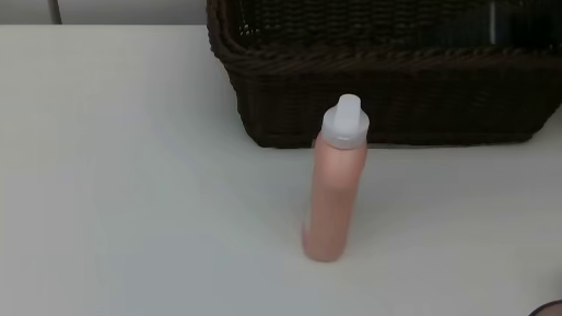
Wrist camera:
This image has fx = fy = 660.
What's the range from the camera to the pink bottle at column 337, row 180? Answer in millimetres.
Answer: 407
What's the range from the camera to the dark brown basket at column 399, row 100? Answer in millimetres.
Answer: 495
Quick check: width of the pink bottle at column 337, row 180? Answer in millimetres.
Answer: 28
